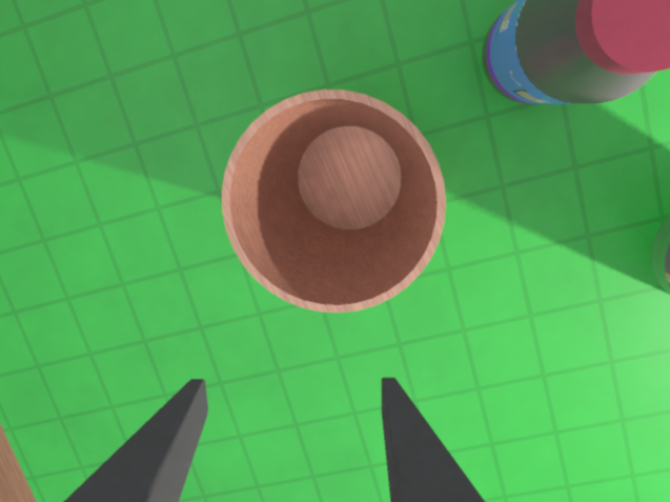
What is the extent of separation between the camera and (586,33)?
0.465ft

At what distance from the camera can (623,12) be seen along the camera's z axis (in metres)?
0.135

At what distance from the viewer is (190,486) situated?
33.8 cm

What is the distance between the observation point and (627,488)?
12.13 inches

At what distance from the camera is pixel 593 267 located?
0.280 metres

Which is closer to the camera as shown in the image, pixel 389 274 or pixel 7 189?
pixel 389 274

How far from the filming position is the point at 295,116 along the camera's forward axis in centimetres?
21.3

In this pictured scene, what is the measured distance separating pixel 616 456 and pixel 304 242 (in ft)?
0.680

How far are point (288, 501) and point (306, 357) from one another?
0.309 ft

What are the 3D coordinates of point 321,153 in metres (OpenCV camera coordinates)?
(-0.007, -0.048, 0.276)

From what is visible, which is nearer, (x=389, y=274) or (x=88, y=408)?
(x=389, y=274)

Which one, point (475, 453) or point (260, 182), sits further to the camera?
point (475, 453)

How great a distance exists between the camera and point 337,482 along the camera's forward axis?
12.86 inches

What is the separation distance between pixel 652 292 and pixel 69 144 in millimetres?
305

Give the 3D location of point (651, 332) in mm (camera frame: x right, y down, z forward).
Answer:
(160, 41, 285)

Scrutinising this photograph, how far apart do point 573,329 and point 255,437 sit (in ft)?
0.606

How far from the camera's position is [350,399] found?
0.312 meters
